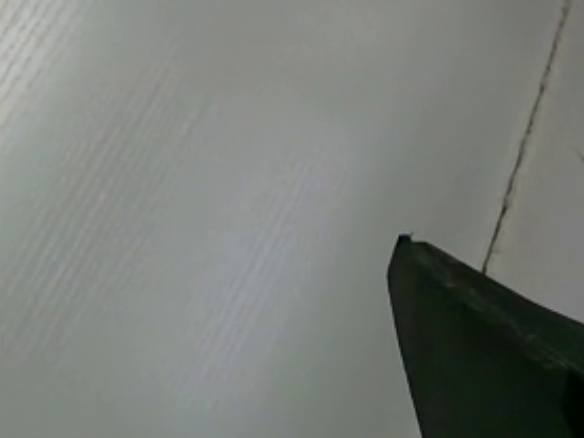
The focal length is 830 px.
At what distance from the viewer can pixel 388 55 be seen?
1.609 feet

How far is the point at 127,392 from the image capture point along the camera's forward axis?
0.37 metres

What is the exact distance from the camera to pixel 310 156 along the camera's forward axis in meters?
0.45

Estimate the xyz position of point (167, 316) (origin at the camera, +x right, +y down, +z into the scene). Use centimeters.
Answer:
(-5.8, 4.5, 38.4)

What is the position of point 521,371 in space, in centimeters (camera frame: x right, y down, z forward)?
(2.6, 1.7, 9.9)

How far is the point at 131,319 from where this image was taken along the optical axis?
1.229 ft

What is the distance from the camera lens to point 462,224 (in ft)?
1.62

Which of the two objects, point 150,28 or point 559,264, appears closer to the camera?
point 150,28

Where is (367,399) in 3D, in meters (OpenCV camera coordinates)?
(0.037, 0.091, 0.433)

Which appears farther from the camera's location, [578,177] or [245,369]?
[578,177]

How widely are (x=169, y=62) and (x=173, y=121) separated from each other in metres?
0.03

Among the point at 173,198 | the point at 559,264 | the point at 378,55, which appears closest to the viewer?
the point at 173,198

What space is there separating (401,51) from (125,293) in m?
0.23

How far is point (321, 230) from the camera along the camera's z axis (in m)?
0.44

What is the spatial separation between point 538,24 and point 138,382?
36.6 centimetres

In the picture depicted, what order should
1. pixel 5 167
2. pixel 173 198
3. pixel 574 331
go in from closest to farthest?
pixel 574 331, pixel 5 167, pixel 173 198

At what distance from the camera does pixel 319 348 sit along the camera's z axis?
1.392 ft

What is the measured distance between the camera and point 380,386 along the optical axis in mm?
439

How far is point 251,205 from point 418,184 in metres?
0.11

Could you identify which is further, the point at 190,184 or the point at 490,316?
the point at 190,184

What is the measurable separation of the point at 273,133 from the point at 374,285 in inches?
3.81

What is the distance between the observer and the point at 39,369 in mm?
348

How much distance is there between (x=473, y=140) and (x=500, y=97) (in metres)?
0.04
